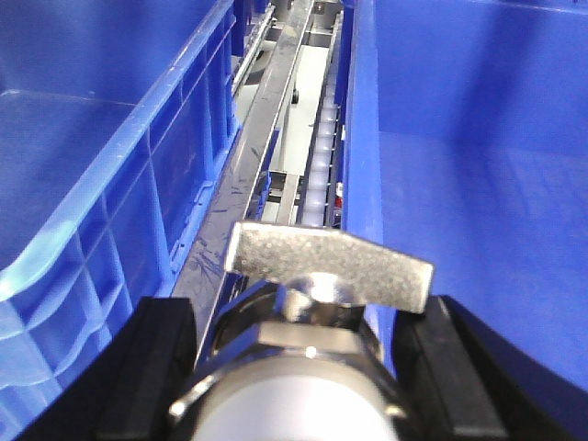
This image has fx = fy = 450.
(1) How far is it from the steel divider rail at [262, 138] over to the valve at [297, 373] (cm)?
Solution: 46.6 cm
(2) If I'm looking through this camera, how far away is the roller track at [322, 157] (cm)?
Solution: 56.4 cm
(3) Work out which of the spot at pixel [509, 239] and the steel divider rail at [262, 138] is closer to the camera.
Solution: the spot at pixel [509, 239]
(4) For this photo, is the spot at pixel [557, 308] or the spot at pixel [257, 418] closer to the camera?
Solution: the spot at pixel [257, 418]
